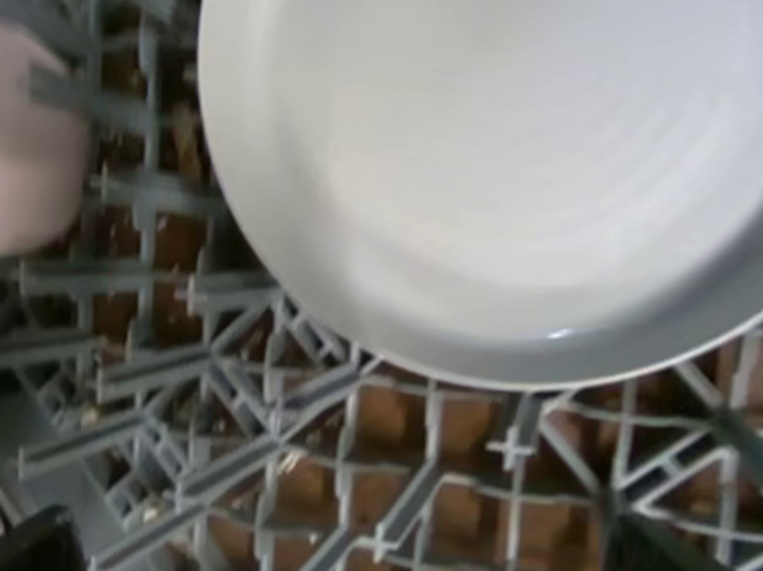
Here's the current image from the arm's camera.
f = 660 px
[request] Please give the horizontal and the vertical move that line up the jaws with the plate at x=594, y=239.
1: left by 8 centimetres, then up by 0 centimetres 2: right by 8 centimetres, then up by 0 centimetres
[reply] 2
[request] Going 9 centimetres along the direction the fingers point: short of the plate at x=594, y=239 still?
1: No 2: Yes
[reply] 2
